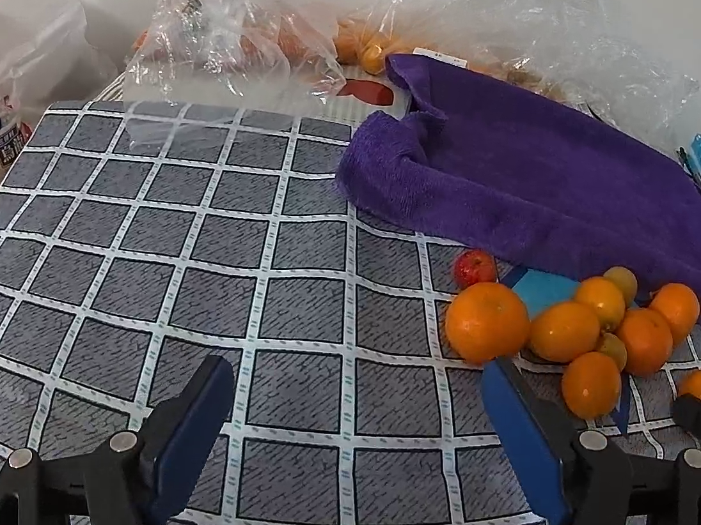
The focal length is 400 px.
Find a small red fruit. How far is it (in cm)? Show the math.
Pixel: (474, 267)
Edges: (453, 271), (495, 263)
Size in pixels = √((495 − 453)² + (271 − 263)²) = 43 px
Actual size ≈ 2.2 cm
Depth = focal length × actual size / size in pixels = 400 × 2.2 / 43 = 20.5 cm
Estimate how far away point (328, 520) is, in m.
0.116
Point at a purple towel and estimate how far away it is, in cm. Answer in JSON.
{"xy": [492, 167], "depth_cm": 28.4}
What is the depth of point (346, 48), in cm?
37.9
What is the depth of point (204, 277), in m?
0.180
